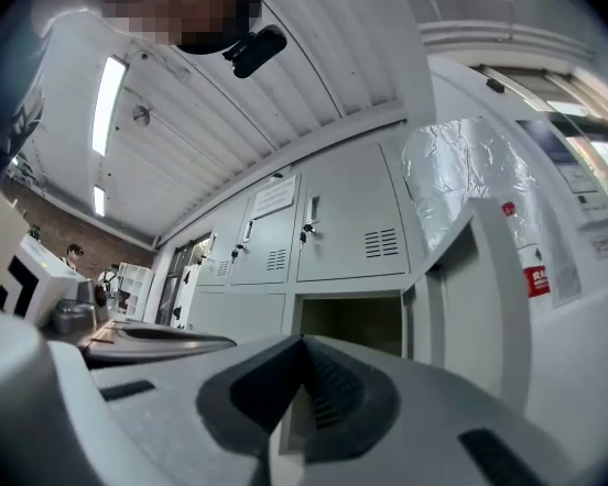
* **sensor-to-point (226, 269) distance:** 61.1 centimetres
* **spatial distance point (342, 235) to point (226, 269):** 46.5 centimetres
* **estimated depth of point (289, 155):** 148.3 centimetres
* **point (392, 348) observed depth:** 48.5 centimetres
